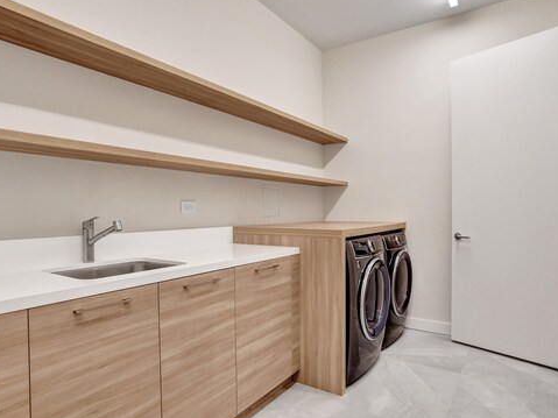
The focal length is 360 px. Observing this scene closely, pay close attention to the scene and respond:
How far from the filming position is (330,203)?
3.77m

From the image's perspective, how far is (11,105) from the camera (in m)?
1.53

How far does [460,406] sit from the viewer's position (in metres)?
1.94

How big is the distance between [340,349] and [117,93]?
6.21 feet

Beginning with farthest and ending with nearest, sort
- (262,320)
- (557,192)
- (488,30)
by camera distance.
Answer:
(488,30), (557,192), (262,320)

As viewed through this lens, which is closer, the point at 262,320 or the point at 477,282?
the point at 262,320

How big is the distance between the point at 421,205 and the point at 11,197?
115 inches

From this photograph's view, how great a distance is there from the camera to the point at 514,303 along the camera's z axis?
255 cm

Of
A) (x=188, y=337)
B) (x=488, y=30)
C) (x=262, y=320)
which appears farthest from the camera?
(x=488, y=30)

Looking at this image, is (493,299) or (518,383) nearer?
(518,383)

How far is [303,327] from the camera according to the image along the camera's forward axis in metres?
2.25

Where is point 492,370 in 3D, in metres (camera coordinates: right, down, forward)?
(1.43, 1.09, 2.37)

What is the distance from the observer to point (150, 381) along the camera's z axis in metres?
1.38

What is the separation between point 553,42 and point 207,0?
2.34m

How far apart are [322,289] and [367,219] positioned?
1.51 m

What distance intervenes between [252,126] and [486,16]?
6.91 feet

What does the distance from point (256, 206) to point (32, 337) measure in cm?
194

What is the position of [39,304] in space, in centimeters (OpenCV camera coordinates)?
(-72, 29, 108)

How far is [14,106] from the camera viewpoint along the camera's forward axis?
60.5 inches

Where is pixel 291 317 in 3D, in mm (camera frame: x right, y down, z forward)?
(79, 665, 2186)

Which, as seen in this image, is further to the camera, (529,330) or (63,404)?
(529,330)

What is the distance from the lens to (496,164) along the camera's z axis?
262 centimetres

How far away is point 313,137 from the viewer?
3435mm
